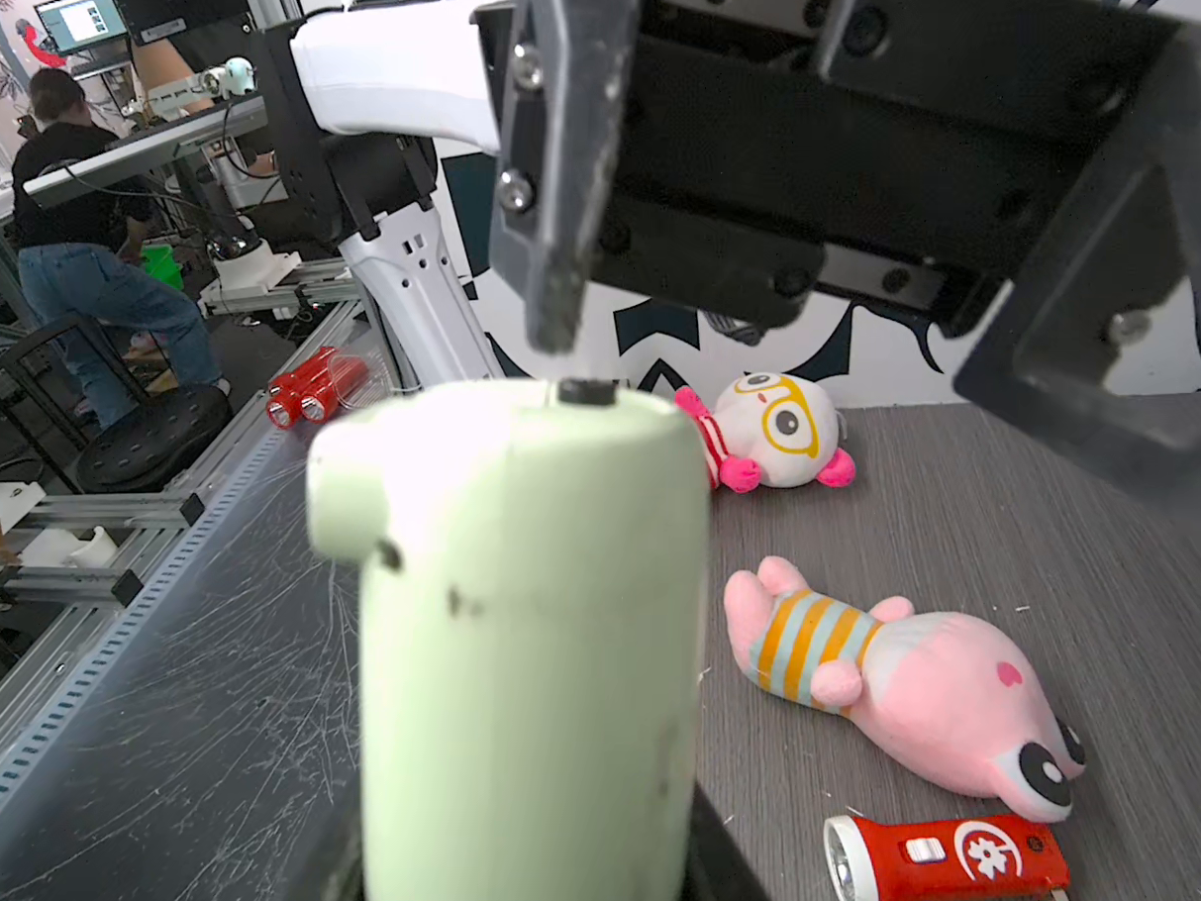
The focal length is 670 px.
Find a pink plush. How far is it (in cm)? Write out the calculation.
Location: (933, 682)
Opposite edges: (875, 743), (940, 613)
Apparent size = √((940 - 875)² + (743 - 613)²) = 145 px
Actual size ≈ 8.5 cm
Distance from the camera = focal length · actual size / apparent size = 670 · 8.5 / 145 = 39.3 cm
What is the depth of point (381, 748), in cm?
7.0
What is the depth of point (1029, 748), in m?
0.36
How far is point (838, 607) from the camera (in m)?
0.46
